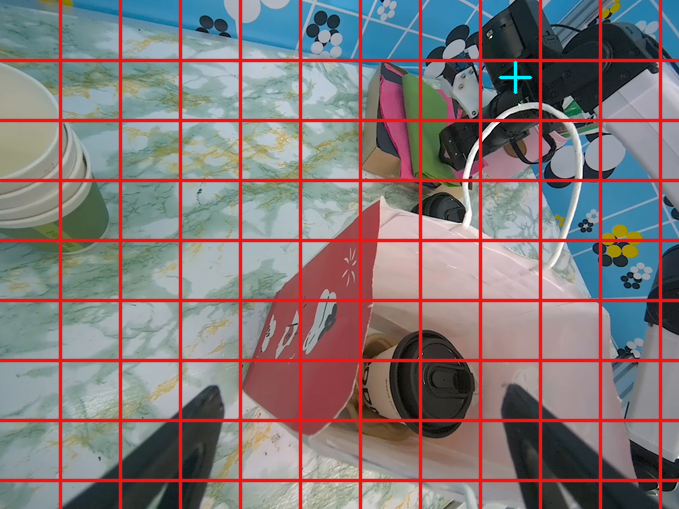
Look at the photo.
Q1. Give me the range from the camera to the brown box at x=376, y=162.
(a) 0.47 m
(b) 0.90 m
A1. a

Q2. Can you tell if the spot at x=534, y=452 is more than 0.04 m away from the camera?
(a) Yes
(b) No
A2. a

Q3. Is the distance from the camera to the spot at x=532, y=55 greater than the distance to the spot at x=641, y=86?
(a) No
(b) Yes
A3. b

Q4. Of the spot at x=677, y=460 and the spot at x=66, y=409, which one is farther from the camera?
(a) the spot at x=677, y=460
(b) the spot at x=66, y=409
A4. a

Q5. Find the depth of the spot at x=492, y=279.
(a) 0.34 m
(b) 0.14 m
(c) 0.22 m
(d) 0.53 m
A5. c

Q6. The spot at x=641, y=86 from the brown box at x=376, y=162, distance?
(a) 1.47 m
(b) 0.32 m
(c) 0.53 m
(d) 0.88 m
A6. b

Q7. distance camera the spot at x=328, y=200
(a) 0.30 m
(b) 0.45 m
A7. b

